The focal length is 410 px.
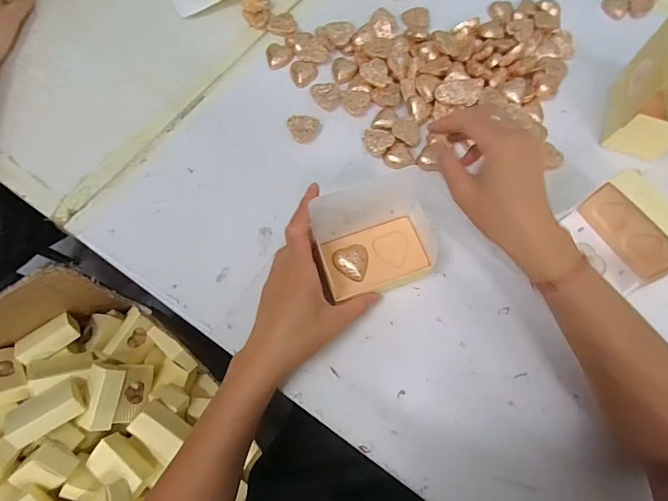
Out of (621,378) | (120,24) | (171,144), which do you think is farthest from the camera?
(120,24)

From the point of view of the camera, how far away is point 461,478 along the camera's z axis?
0.334m

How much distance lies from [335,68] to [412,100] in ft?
0.339

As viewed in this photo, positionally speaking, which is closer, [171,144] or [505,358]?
[505,358]

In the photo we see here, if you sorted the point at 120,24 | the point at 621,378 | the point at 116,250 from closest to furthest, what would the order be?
the point at 621,378 → the point at 116,250 → the point at 120,24

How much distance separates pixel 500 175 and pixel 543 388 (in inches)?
7.92

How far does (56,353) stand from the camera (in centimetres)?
77.5

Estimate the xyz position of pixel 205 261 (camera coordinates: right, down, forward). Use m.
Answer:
(-0.126, 0.011, 0.407)

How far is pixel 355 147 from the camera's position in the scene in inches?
17.93

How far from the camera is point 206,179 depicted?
0.442 metres

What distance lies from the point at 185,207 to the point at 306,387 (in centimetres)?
22.2

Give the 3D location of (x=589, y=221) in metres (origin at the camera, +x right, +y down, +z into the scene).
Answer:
(0.270, -0.030, 0.423)

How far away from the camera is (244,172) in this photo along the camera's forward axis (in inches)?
17.52

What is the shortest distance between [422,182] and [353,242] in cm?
11.5

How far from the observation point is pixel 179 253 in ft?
1.342

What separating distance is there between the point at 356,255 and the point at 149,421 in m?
0.534

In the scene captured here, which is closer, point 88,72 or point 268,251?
point 268,251

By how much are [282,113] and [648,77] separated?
1.265ft

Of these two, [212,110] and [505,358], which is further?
[212,110]

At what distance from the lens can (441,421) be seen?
352mm

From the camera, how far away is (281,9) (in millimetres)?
543

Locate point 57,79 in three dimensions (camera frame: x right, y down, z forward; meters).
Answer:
(-0.312, -0.193, 0.480)

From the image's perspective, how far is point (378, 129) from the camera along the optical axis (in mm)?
455
